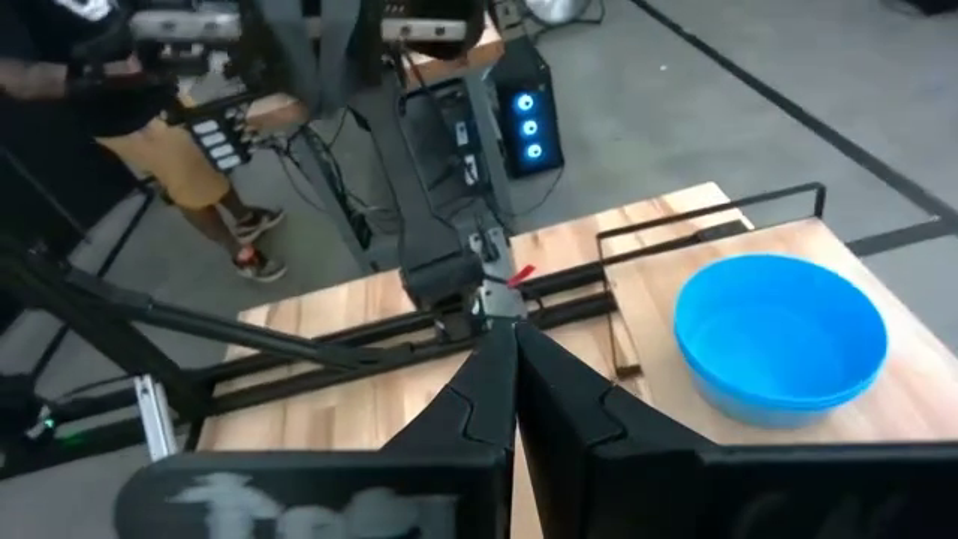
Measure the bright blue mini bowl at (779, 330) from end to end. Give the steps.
Physical size ≈ 11.7 cm
Endpoints: (692, 373), (865, 298)
Size in pixels = √((865 - 692)² + (373 - 298)²) = 189 px
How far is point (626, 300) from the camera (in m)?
0.427
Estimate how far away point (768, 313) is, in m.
0.353
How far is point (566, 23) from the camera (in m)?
3.622
